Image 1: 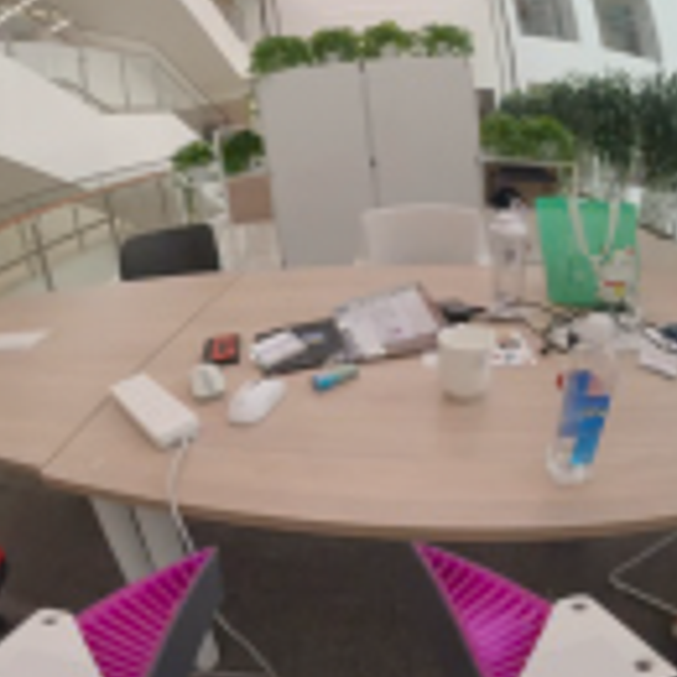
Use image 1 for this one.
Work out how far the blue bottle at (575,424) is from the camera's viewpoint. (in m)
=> 0.47 metres
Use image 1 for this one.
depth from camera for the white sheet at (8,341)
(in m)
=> 1.20 metres
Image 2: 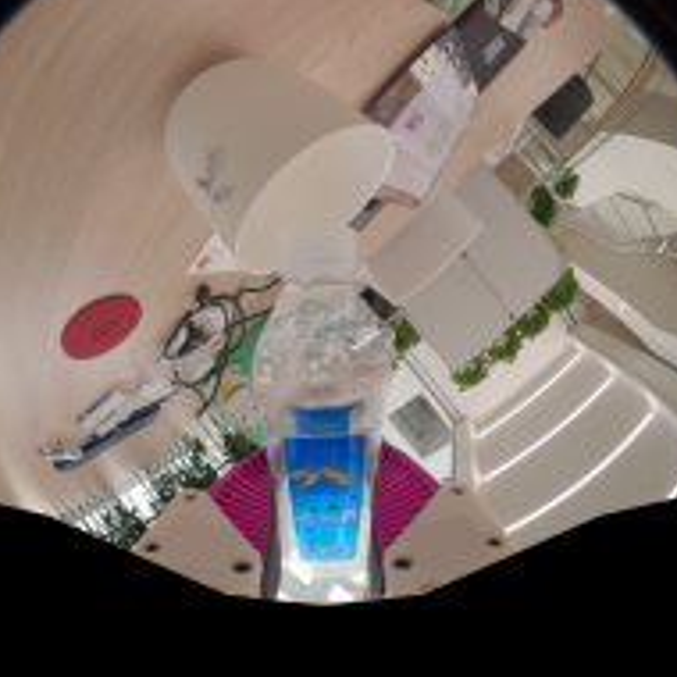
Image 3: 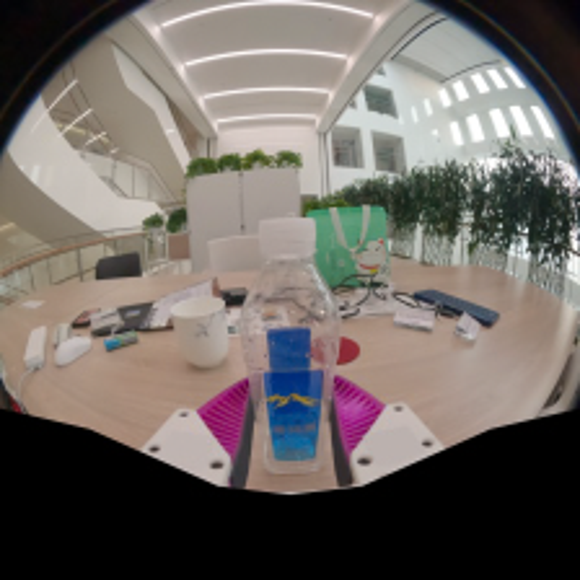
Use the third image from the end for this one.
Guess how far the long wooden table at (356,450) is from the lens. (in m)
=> 0.61 metres
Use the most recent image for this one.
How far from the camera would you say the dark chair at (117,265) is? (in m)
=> 1.35 metres
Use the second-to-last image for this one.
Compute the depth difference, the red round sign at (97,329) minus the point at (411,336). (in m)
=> -2.68 metres
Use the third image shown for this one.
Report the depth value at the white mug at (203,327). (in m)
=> 0.29 metres
